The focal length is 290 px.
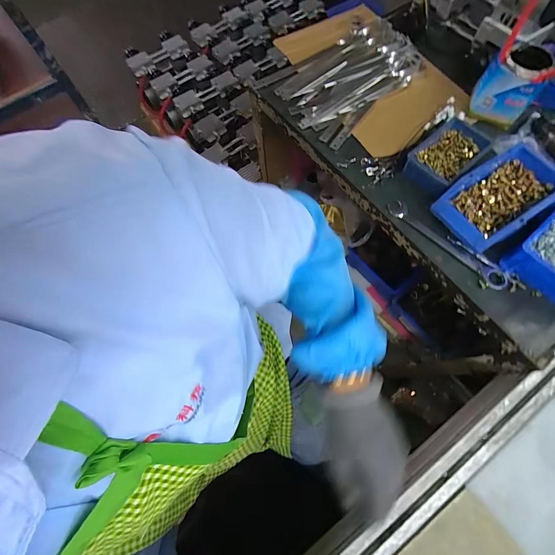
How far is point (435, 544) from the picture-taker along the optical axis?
0.386 meters

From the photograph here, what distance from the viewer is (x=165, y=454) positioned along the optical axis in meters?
0.218

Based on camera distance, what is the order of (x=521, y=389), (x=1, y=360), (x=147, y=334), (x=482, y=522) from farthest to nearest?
(x=521, y=389)
(x=482, y=522)
(x=147, y=334)
(x=1, y=360)

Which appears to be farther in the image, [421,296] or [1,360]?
[421,296]

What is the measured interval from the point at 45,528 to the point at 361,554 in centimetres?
39.1

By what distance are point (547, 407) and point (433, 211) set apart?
0.352m

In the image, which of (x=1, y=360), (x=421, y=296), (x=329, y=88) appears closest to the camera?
(x=1, y=360)

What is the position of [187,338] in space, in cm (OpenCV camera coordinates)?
(-5.7, 3.9, 18.4)

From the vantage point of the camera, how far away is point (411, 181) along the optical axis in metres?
0.583

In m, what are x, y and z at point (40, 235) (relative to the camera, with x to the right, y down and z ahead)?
(-0.104, -0.019, 0.128)

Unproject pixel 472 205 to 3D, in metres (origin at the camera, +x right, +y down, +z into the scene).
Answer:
(0.340, -0.126, 0.508)

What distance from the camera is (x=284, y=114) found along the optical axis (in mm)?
665

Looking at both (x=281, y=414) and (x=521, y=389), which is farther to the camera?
(x=281, y=414)

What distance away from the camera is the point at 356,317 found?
1.030 ft

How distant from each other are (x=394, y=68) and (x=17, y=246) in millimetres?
790

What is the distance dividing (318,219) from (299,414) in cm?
40.4

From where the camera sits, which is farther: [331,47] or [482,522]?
[331,47]

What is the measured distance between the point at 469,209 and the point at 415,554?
1.713 ft

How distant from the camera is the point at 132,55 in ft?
4.673

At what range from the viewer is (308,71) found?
2.171 feet

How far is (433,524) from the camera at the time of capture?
1.290 ft

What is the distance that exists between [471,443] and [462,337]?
0.434 meters

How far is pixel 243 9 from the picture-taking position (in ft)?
5.042
